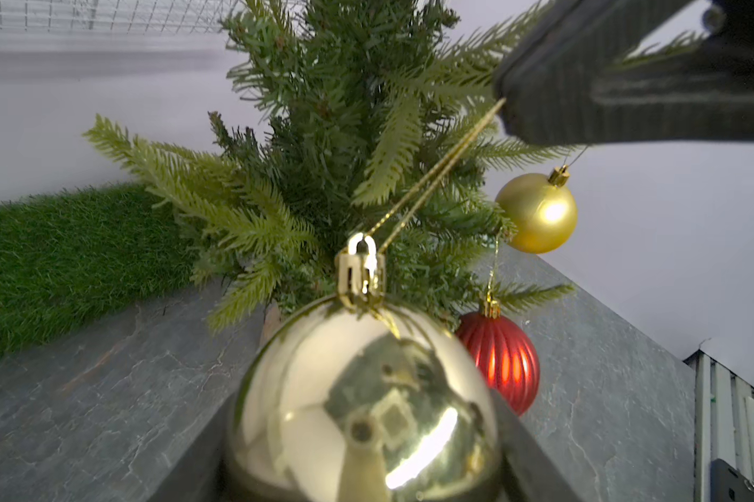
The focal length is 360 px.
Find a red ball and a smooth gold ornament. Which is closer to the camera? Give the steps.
Red ball: pixel (500, 348), depth ≈ 18.5 cm
Smooth gold ornament: pixel (361, 438), depth ≈ 6.1 cm
Compare the depths: 6.1 < 18.5
Closer: smooth gold ornament
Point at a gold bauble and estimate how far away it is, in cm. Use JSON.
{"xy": [536, 198], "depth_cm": 25.7}
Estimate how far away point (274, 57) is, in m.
0.181
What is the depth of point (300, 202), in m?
0.239
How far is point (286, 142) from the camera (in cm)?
21.4
